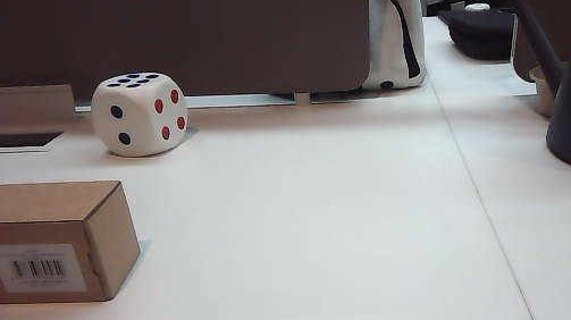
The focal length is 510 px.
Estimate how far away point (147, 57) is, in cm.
73.3
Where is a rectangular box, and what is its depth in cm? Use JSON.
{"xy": [52, 242], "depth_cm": 35.5}
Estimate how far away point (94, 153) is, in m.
0.633
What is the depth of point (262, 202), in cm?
50.1
